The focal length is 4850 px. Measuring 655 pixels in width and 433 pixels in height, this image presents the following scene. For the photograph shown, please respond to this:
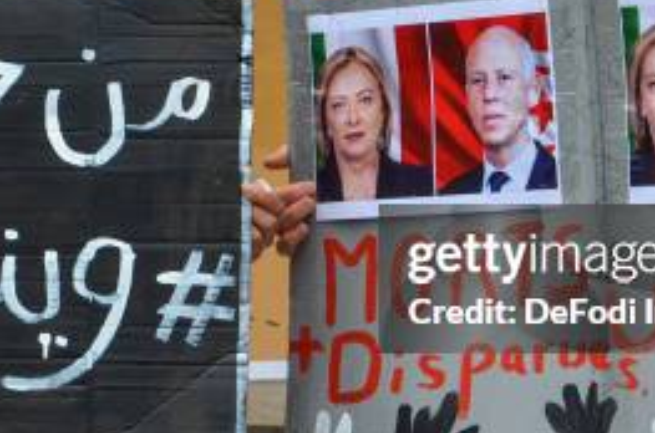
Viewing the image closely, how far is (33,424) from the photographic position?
18.4ft

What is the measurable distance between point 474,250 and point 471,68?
8.6 inches

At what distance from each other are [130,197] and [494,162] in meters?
0.46

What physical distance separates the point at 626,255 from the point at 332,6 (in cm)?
49

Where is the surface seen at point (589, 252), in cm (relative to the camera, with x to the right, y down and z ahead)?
(31, 4, 576)

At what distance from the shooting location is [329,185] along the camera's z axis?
5.86 m

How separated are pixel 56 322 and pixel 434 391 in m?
0.49

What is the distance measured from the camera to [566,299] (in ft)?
19.0

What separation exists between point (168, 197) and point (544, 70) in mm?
482

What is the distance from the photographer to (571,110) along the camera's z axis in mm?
5739

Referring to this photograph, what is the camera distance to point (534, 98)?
5.77 metres

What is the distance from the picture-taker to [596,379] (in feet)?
18.9

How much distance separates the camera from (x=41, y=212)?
5684mm

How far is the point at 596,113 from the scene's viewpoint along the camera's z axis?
226 inches

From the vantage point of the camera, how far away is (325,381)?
19.3ft

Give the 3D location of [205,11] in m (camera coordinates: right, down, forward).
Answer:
(-0.14, -0.24, 5.69)

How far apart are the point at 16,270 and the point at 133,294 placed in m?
0.15

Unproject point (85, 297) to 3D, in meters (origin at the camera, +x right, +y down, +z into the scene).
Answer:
(-0.28, 0.09, 5.65)
